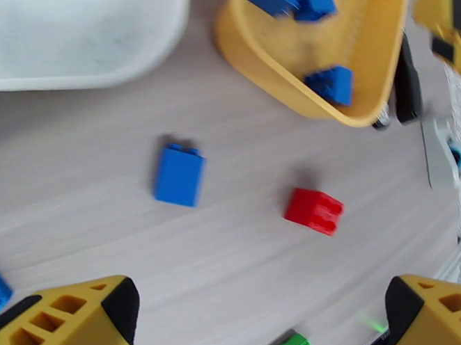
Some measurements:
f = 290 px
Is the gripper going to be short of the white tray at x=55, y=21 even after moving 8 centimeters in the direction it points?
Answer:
Yes.
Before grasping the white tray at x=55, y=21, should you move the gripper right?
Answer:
No.
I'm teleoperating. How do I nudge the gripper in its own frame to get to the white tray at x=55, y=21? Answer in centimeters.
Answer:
It's 15.2 centimeters to the left, 10.5 centimeters up and 13.6 centimeters forward in the gripper's frame.
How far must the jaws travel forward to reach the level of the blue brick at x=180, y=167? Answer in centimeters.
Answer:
Roughly 12.2 centimeters ahead of the tips.
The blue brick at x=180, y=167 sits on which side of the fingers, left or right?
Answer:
Left, judging by the image.
